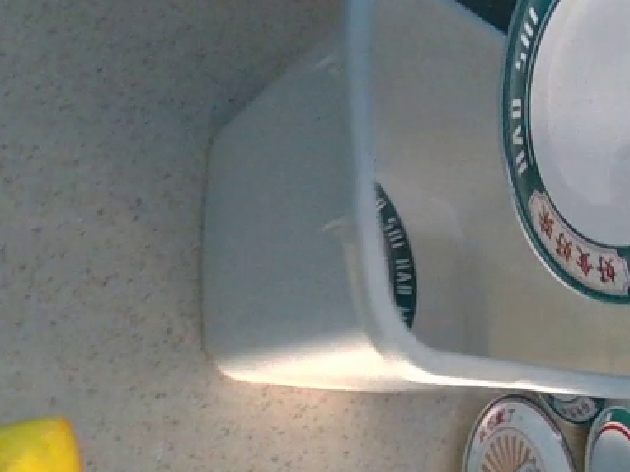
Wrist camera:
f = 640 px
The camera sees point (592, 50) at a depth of 28.3 centimeters.
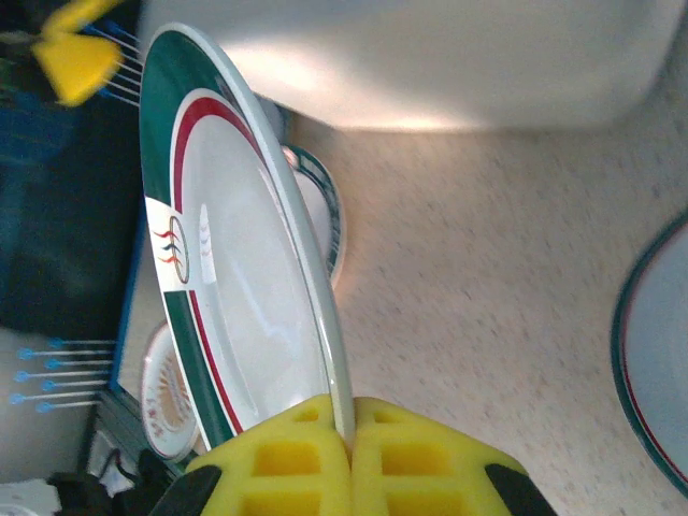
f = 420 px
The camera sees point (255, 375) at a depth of 18.3 centimeters.
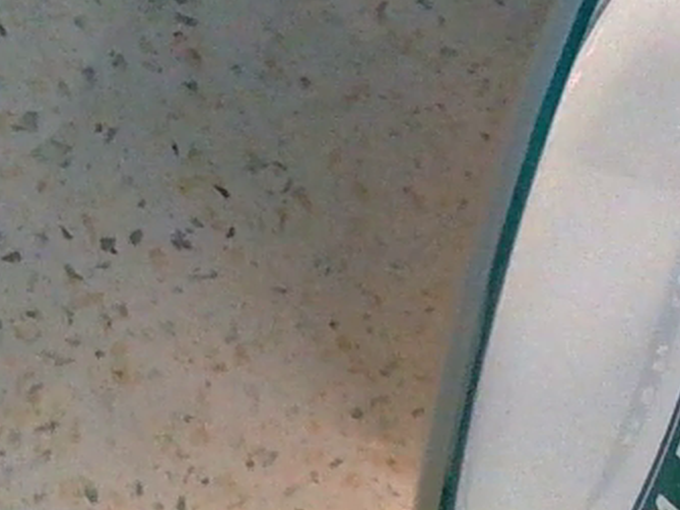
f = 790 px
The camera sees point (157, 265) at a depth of 13.8 centimeters.
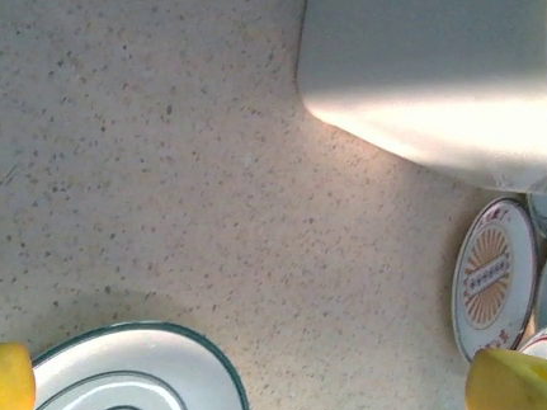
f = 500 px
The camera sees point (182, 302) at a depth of 29.3 centimeters.
